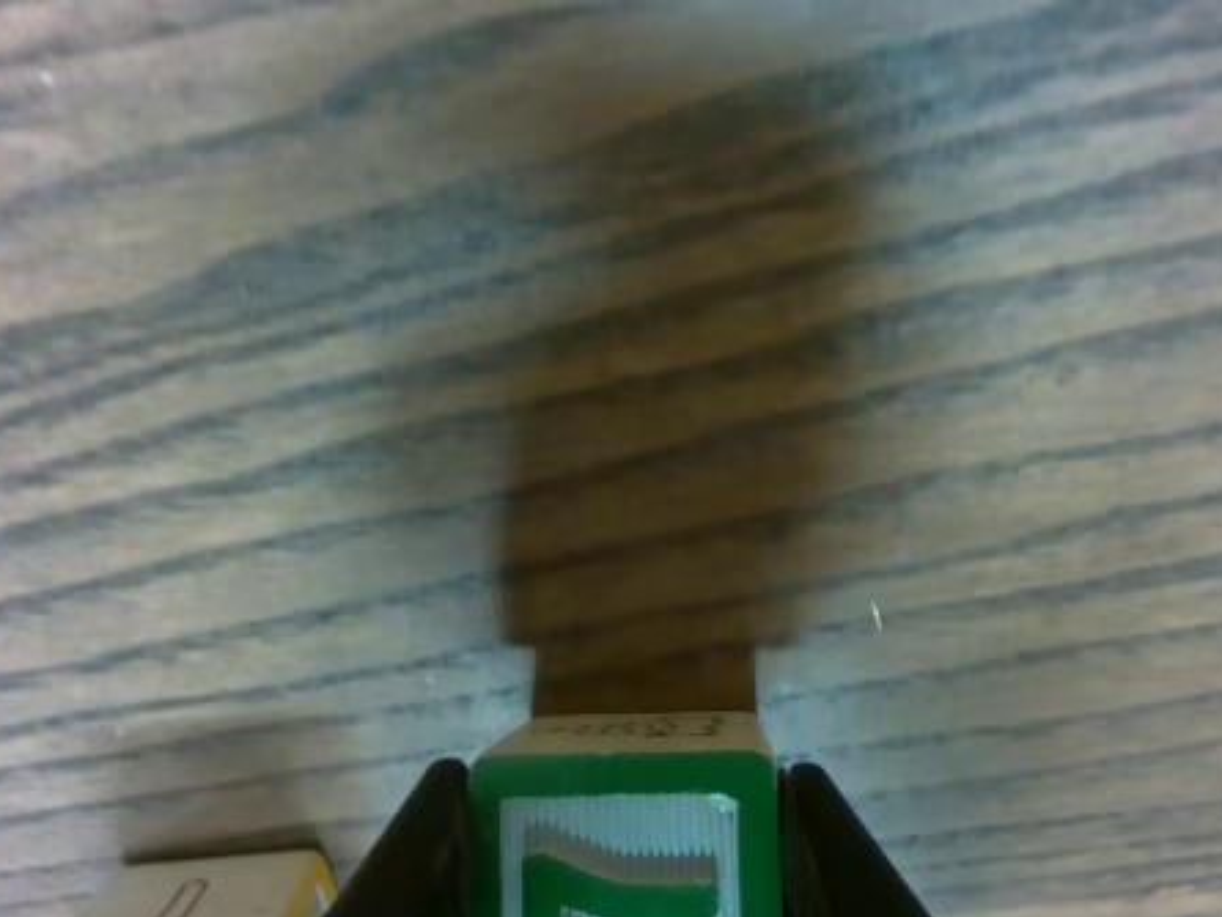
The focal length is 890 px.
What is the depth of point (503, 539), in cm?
10.6
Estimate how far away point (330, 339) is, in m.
0.098
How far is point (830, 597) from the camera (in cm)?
10.8
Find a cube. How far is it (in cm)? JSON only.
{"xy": [627, 893], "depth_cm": 7.9}
